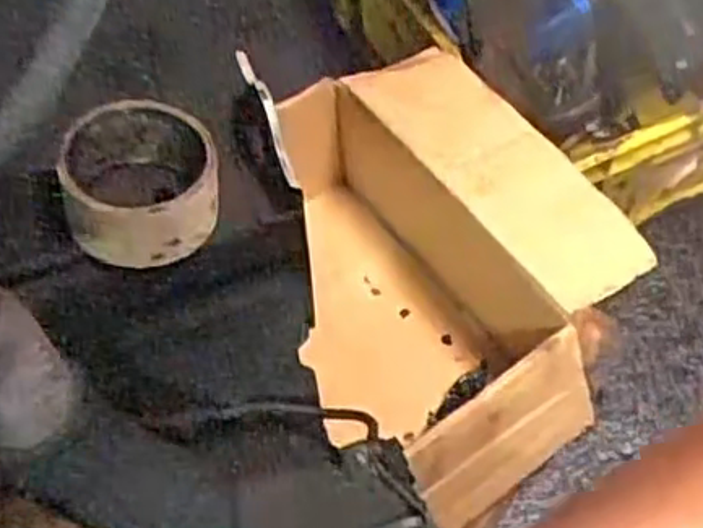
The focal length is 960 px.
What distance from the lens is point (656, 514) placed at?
23.4 centimetres

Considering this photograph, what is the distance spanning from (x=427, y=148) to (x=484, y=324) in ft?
0.746

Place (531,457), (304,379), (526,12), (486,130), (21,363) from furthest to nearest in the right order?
(526,12), (486,130), (531,457), (304,379), (21,363)

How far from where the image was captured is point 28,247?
0.569 meters

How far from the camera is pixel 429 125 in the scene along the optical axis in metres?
1.052

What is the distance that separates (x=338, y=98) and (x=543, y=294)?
333 millimetres

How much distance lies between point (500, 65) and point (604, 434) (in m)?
0.485

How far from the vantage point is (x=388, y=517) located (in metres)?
0.591

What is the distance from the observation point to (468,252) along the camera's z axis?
104.8 cm

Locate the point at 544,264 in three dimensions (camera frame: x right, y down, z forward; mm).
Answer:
(195, 0, 959)

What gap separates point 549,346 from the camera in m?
0.893

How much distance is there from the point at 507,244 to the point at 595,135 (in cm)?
43.0

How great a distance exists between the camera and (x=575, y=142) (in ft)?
4.349

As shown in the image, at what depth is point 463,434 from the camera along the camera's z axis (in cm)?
89.3

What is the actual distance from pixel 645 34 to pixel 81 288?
37.14 inches

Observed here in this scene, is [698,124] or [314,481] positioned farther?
[698,124]

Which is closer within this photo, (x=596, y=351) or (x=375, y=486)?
(x=375, y=486)

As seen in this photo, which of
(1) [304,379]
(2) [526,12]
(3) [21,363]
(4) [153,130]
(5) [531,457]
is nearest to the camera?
(3) [21,363]

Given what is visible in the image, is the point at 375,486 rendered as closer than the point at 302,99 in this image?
Yes

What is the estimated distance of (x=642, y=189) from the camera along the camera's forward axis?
3.948 ft

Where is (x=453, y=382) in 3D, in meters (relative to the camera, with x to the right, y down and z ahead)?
(0.117, 0.135, 1.086)

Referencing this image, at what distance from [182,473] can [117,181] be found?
0.614 feet

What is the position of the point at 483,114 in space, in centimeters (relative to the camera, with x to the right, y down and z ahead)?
(15.2, -17.3, 109.9)
